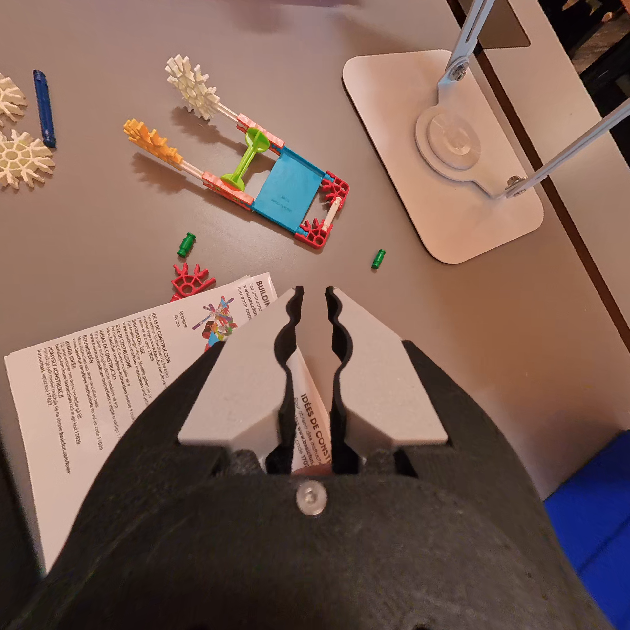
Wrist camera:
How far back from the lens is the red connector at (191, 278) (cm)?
18.2 cm or so.
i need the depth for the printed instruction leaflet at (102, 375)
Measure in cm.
That's 14.7 cm.
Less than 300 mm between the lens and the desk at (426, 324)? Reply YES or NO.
YES.
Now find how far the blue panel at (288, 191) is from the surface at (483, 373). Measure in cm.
22.7 cm
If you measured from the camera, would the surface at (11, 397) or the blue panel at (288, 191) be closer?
The surface at (11, 397) is closer to the camera.
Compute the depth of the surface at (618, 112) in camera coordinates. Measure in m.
Depth: 0.156 m.
